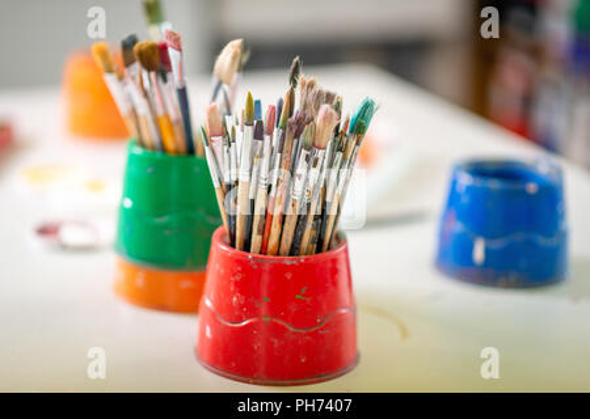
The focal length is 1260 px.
(1) Report the point-to-point distance between the blue plastic pot seen at (x=505, y=224) and the paintbrush seen at (x=275, y=166). [cm] Just the number.
Solution: 21.3
(2) What's the camera's distance to the orange plastic cup seen at (x=159, y=287)? [cm] Just the number.
Solution: 80.1
(3) Which is farther out, the paintbrush seen at (x=275, y=166) or the blue plastic pot seen at (x=505, y=224)?
Solution: blue plastic pot
(4) What's the camera's distance to the green plastic cup seen at (x=167, y=211)? [cm] Just the number.
Solution: 79.4
(5) please estimate depth for the red plastic cup seen at (x=277, y=316)
[cm] Just the number.
Solution: 70.0
(6) Tell me the distance from the viewpoint to point (x=396, y=341). [cm] Just the number.
Solution: 77.3
